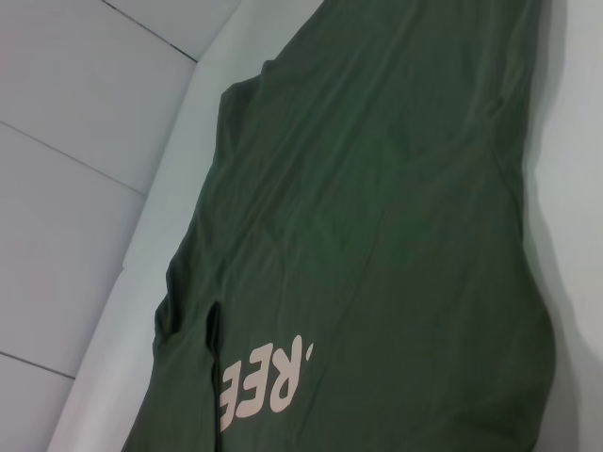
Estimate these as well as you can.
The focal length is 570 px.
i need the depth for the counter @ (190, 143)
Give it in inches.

40.9 inches.

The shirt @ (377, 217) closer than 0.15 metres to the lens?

No.

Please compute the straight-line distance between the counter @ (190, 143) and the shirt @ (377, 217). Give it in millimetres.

720 millimetres.

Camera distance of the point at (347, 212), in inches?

16.5 inches.

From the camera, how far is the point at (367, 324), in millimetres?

339 millimetres.

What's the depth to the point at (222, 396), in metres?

0.457 metres.

